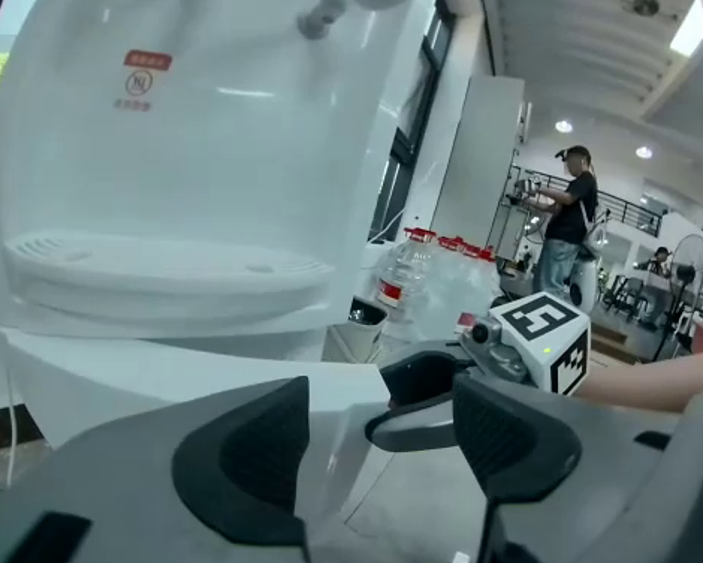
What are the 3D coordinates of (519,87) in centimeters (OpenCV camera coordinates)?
(116.5, -140.8, 102.5)

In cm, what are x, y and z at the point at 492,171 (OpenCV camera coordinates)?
(94.7, -75.5, 125.4)

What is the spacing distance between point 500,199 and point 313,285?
1.639 metres

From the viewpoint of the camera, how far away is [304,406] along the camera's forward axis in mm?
88

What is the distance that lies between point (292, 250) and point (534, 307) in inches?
8.64

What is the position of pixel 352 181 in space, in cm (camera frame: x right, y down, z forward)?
(-0.1, -8.3, 17.9)

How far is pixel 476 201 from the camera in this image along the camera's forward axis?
53.07 inches

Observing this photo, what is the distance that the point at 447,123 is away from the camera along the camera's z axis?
136.5 cm

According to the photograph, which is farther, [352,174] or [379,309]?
[379,309]

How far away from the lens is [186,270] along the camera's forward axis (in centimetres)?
11.5

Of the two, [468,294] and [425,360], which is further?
[468,294]

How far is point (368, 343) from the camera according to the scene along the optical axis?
64.3 cm

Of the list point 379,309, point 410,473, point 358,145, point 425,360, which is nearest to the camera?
point 358,145

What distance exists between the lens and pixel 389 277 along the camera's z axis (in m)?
1.018

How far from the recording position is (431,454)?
0.475m

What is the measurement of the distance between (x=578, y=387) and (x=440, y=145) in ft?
5.774

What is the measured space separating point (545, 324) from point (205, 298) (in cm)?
23.8

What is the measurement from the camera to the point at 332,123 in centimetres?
16.7

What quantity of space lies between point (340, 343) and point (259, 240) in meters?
0.503

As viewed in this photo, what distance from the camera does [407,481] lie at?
0.406 metres

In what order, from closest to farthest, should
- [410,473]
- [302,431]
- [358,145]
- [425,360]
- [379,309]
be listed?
1. [302,431]
2. [358,145]
3. [425,360]
4. [410,473]
5. [379,309]

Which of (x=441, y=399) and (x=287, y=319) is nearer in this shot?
(x=441, y=399)

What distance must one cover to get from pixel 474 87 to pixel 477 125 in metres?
0.346
